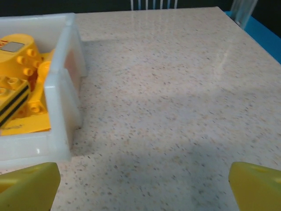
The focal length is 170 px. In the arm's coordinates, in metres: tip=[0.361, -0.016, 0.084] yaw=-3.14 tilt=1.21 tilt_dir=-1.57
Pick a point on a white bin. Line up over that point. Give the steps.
White bin: at (56, 110)
Spot straight below the gripper: (142, 205)
Error right in the image ≈ -0.069 m
Error up in the image ≈ 0.053 m
Image right, in the arm's axes = (cos(yaw), sin(yaw)) = (cos(-3.14), sin(-3.14)) = (-1.000, -0.002)
Image up, in the arm's axes = (-sin(yaw), cos(yaw)) = (0.002, -1.000)
Move = error right × image right + error up × image up = -0.069 × (-1.000, -0.002) + 0.053 × (0.002, -1.000) = (0.069, -0.053) m
Goal = tip + move = (0.361, -0.016) + (0.069, -0.053) = (0.430, -0.069) m
Distance to move = √(0.069² + (-0.053)²) = 0.087 m
Already lined up (within 0.02 m)? 0.087 ≥ 0.02, so no
